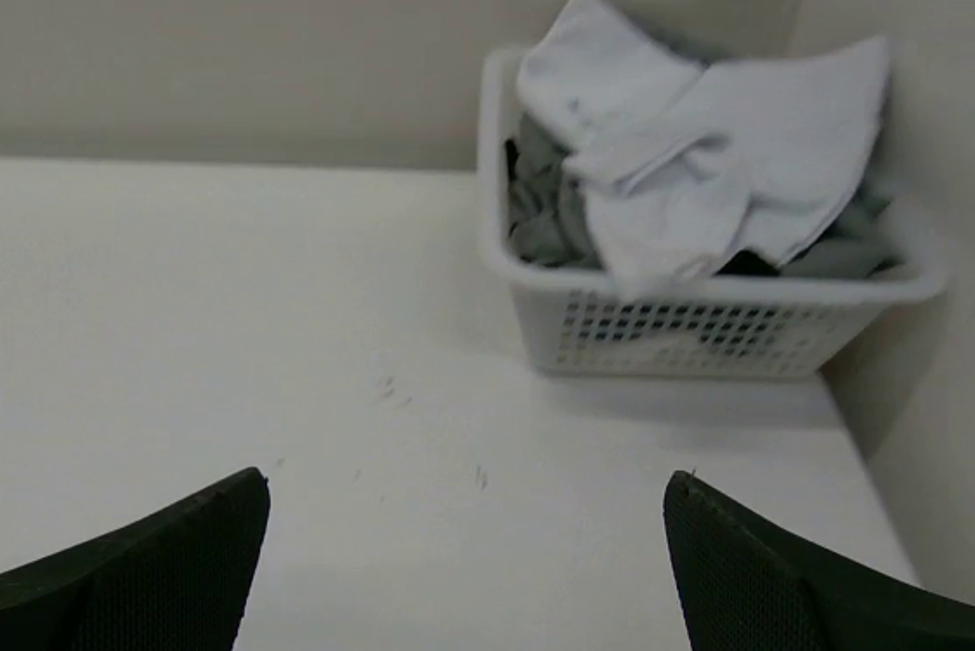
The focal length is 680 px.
(1) Which side edge of the image, right or left, would the white plastic basket near column 774, row 328 reach if pushed sideways along the longest route out?
Solution: Left.
(2) If someone looks at this photo as it is, which side, right or left, should they search for the white cloth near column 727, row 158?
Solution: Right.
